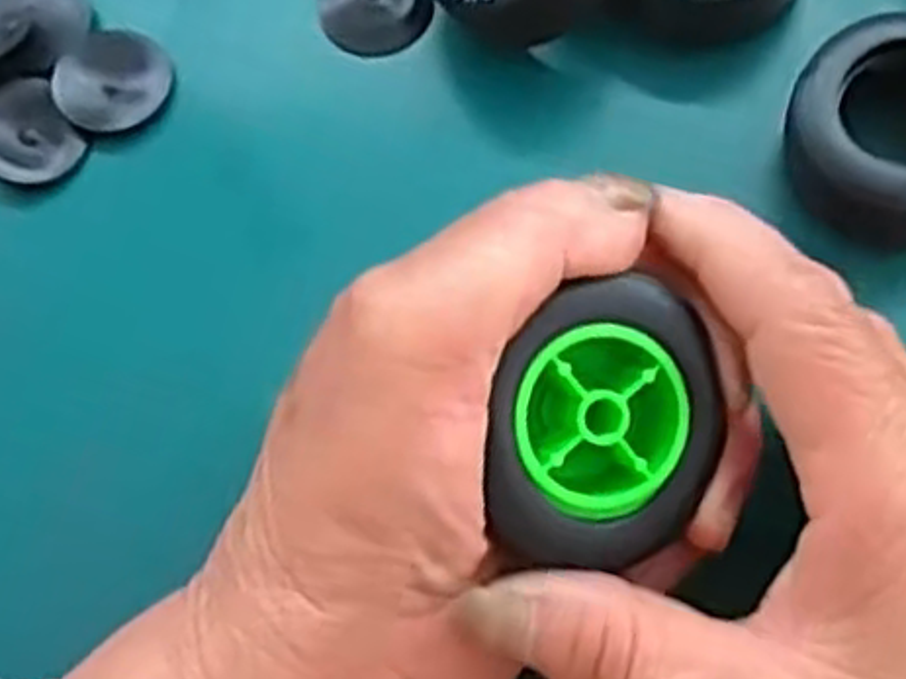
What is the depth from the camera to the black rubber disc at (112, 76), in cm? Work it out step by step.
Edge pixels: (49, 83), (174, 82)
Physical span across the view ≈ 3.1 cm
Span in the image = √((174 − 49)² + (83 − 82)²) = 125 px
Focal length ≈ 1290 px
Distance from the camera = focal length × physical span / span in the image = 1290 × 3.1 / 125 = 32.0 cm
